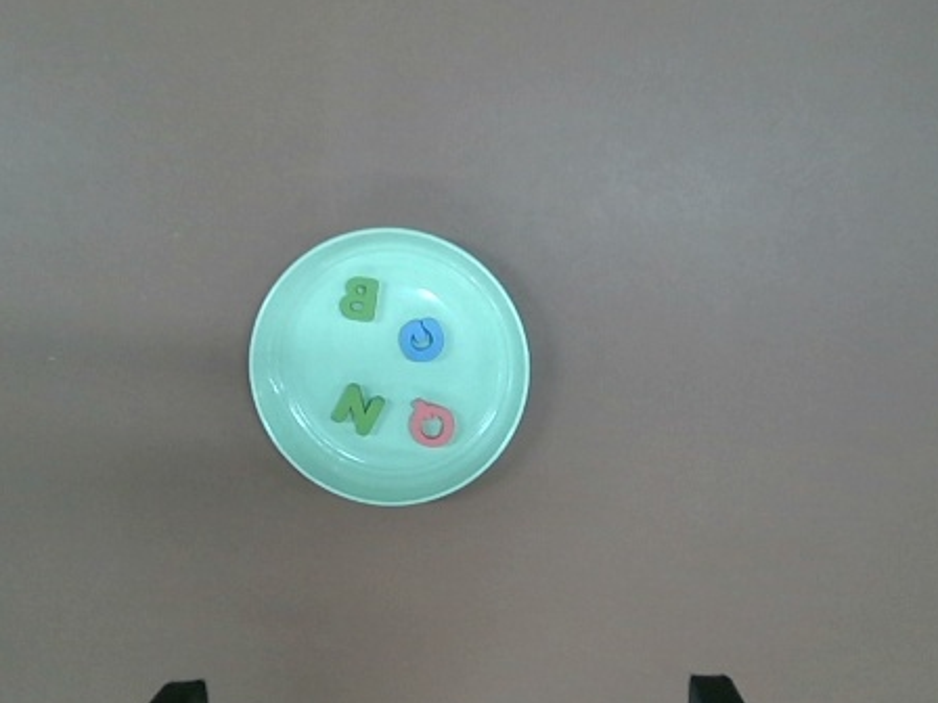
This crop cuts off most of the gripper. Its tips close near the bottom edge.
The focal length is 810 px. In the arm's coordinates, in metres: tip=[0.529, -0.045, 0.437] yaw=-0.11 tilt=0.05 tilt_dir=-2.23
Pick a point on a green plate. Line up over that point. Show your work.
Green plate: at (480, 363)
Spot straight below the gripper: (498, 383)
Error right in the picture: about -0.013 m
Error up in the picture: about 0.014 m
Picture right, in the arm's axes = (cos(yaw), sin(yaw)) = (cos(-0.11), sin(-0.11)) = (0.994, -0.110)
Picture up, in the arm's axes = (-sin(yaw), cos(yaw)) = (0.110, 0.994)
Move = error right * picture right + error up * picture up = -0.013 * (0.994, -0.110) + 0.014 * (0.110, 0.994) = (-0.011, 0.015) m
New position = tip + move = (0.529, -0.045) + (-0.011, 0.015) = (0.518, -0.030) m
Distance to move = sqrt((-0.011)^2 + 0.015^2) = 0.019 m
Lined up before the move (within 0.02 m)? 0.019 < 0.02, so yes
